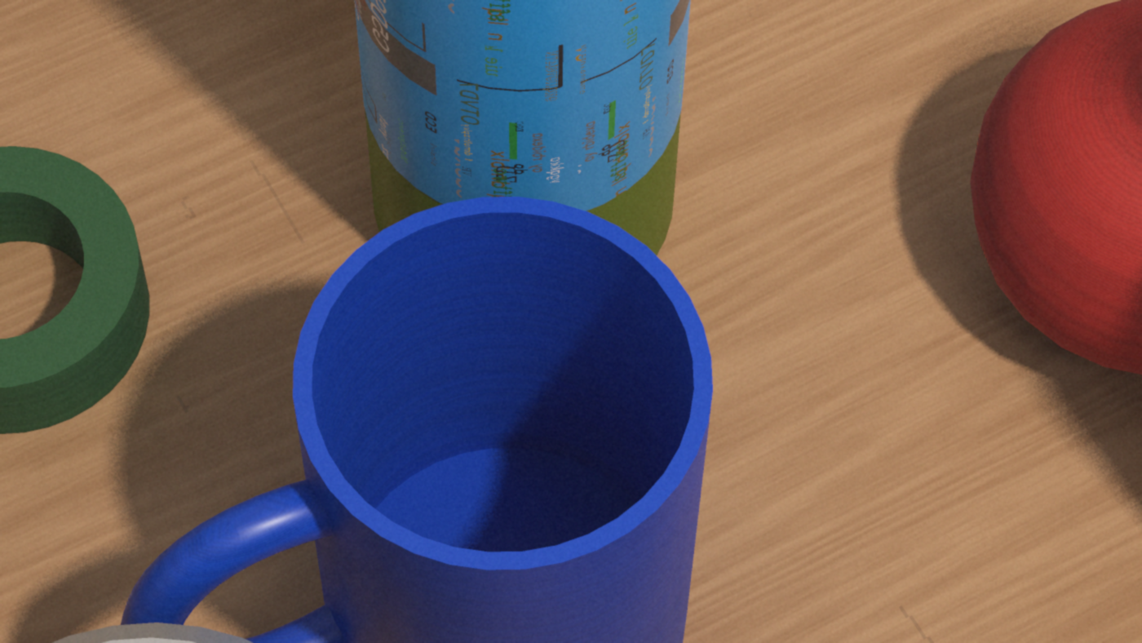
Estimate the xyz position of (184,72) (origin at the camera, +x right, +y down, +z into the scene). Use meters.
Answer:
(-0.079, -0.051, 0.615)

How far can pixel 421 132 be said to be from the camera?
0.537 metres

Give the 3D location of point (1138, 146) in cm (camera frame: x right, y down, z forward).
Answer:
(10.0, -3.1, 53.4)

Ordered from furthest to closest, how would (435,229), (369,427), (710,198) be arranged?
(710,198)
(369,427)
(435,229)

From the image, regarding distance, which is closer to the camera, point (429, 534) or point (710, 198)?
point (429, 534)

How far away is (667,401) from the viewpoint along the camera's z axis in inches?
20.25

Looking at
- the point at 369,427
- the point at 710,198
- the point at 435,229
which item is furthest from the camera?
the point at 710,198

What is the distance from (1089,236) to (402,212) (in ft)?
0.421

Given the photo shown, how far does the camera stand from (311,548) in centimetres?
56.5

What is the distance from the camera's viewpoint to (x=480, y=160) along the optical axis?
21.09 inches

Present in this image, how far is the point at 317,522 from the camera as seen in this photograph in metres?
0.483

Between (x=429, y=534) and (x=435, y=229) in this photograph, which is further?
(x=429, y=534)

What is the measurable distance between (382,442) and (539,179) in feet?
0.182

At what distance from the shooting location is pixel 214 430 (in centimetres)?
57.7

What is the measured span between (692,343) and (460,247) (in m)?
0.045

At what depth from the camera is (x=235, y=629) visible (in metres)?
0.557

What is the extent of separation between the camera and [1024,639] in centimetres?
55.8

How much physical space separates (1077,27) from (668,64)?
8.0cm

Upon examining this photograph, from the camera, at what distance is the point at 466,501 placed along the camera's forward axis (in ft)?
1.856

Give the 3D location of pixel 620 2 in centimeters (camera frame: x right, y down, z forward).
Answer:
(0.8, -5.3, 49.9)

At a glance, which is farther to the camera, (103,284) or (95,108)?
(95,108)

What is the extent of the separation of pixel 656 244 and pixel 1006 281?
0.233 ft

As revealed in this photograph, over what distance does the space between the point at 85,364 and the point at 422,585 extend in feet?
0.384
